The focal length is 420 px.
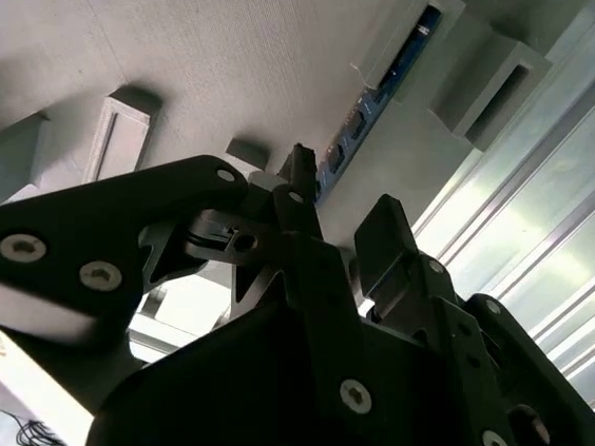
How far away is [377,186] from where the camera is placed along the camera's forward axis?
18.2cm

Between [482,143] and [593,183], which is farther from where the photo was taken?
[593,183]

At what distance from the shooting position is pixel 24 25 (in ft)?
0.499

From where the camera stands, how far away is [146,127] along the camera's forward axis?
6.33 inches

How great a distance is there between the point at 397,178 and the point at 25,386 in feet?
0.489

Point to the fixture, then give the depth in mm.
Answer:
(129, 134), 163 mm

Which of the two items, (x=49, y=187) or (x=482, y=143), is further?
(x=49, y=187)

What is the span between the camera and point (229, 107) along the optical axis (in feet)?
0.542

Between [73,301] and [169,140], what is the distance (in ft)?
0.392

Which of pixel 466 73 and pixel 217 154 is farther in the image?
pixel 217 154

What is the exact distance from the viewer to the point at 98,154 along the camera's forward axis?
165mm

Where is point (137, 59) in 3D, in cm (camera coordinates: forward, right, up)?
(15.7, -6.0, 6.1)

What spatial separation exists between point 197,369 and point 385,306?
0.073 meters

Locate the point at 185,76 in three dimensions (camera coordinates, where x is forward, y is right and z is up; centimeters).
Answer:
(15.9, -4.3, 5.6)

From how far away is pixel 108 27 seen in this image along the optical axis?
151 millimetres

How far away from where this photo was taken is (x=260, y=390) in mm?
68

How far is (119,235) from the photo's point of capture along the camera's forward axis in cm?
8.0

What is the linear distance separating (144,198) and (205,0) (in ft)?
0.295
